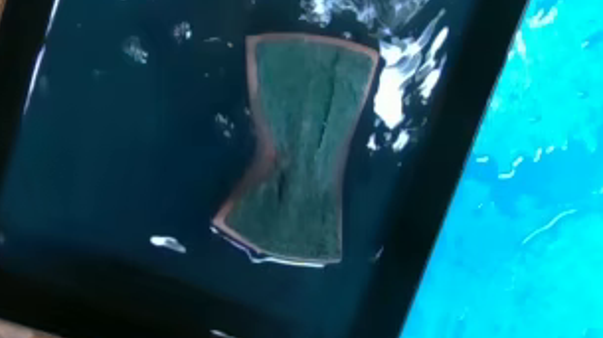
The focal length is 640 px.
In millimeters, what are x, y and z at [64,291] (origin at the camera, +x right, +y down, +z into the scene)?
(-107, 55, 279)

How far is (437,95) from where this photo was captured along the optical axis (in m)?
0.288

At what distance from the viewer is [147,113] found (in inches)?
10.81

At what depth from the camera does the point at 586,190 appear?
0.302 metres

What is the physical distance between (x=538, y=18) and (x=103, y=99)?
0.633 ft

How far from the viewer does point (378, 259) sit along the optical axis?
0.293m

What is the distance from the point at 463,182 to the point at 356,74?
2.99 inches

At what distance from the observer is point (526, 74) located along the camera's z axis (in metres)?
0.294

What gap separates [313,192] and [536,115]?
11.0 centimetres

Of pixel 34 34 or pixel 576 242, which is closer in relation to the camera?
pixel 34 34

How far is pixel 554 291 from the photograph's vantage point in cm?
30.6

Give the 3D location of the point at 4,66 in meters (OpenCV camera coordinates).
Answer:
(-0.118, -0.041, 0.247)

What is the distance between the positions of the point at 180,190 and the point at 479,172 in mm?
134

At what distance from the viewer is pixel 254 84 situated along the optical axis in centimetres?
26.1

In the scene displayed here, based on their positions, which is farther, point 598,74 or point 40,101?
point 598,74

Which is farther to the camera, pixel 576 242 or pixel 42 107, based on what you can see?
pixel 576 242

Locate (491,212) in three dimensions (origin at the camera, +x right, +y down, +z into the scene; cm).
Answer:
(8.5, 2.0, 29.8)

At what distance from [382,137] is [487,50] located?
2.19 inches

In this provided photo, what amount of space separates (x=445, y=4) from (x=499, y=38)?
31 millimetres

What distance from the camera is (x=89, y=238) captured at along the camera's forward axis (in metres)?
0.278

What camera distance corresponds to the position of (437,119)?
0.941ft
